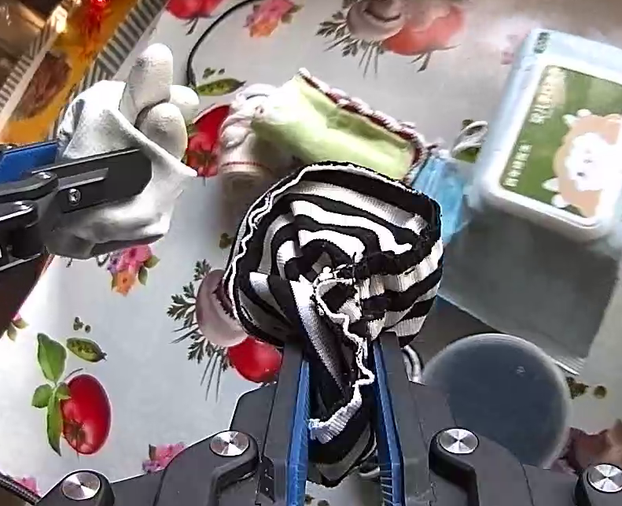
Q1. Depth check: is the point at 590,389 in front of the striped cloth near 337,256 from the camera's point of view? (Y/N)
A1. N

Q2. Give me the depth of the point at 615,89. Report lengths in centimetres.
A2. Around 19.8cm

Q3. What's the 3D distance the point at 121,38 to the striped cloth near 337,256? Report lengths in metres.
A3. Around 0.491m

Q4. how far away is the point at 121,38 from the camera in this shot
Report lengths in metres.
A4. Around 0.484m

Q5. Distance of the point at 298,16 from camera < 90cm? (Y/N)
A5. Y

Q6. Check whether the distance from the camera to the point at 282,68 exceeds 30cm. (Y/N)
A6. Y

